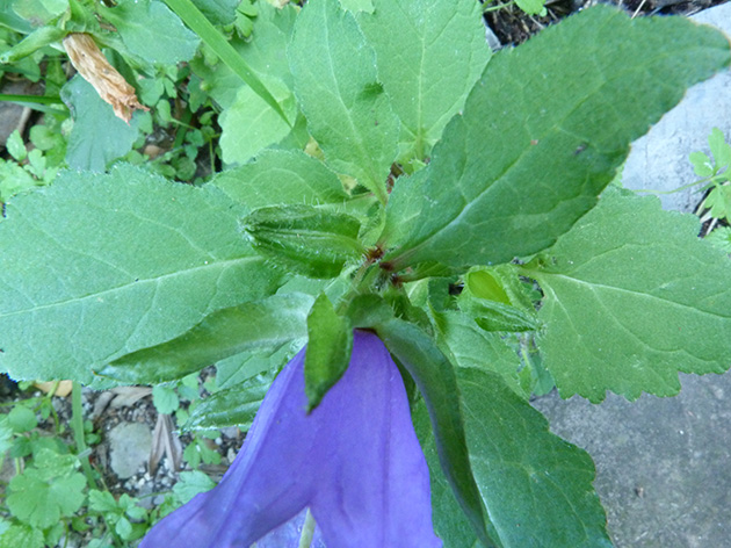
How far is the large green leaf at 217,340 from me, looking through this camera?
[A] 44.9 cm [B] 23.0 cm
Answer: B
Depth estimate for the dried brown flower at 101,74, please.
[A] 55.7 cm [B] 34.6 cm [C] 13.3 cm [D] 21.5 cm
Answer: B
Give me the direct distance from the large green leaf at 217,340 to the point at 399,228.
[A] 3.7 cm [B] 1.3 cm [C] 6.3 cm [D] 2.2 cm
Answer: C
Depth to the gray stone at 129,448, please.
[A] 11.0 cm [B] 22.1 cm [C] 5.5 cm [D] 44.2 cm
Answer: D
how far between the gray stone at 129,448 and the plant stem at 80,433
[A] 2.8 cm [B] 5.8 cm [C] 1.3 cm [D] 12.0 cm
Answer: A
What's the as-the-crow-flies distance from the point at 48,289 to the dried brown flower at 101,74?
[A] 5.8 cm [B] 3.0 cm [C] 11.2 cm
Answer: C
Would you say the plant stem at 80,433 sits under 90 cm away from the camera?
[A] Yes [B] No
Answer: A
Give the depth of the point at 48,289 relative to the camera.
[A] 12.6 cm [B] 26.3 cm [C] 18.2 cm
Answer: B
